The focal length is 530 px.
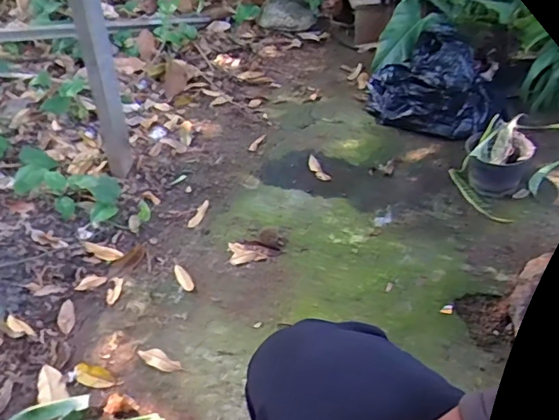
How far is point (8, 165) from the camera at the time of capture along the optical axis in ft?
4.46

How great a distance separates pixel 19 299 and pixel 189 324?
360 mm

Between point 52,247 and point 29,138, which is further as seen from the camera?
point 29,138

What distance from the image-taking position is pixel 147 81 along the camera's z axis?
5.718 feet

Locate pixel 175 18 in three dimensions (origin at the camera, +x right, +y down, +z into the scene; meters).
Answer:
(-0.392, -0.720, 2.006)

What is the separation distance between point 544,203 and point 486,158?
0.17 meters

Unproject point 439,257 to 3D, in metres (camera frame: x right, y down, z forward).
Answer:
(0.337, 0.099, 1.120)

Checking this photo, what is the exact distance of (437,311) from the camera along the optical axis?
1026 millimetres

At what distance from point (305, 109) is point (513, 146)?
25.33 inches

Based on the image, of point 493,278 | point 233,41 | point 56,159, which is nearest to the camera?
point 493,278

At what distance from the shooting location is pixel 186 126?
1580 millimetres

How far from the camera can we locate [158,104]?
5.498 ft

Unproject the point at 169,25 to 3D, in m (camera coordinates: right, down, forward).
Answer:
(-0.404, -0.678, 1.960)

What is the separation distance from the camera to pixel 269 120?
1594 millimetres

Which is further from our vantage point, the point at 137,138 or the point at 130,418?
the point at 137,138

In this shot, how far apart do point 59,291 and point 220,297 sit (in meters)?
0.35

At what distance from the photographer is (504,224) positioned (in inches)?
45.94

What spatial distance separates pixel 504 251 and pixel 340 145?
1.738ft

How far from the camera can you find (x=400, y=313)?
1.03m

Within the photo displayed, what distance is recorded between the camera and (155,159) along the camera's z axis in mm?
1464

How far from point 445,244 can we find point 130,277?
68.6cm

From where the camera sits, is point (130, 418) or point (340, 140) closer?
point (130, 418)

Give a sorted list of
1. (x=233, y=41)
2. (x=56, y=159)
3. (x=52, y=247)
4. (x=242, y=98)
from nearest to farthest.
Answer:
1. (x=52, y=247)
2. (x=56, y=159)
3. (x=242, y=98)
4. (x=233, y=41)
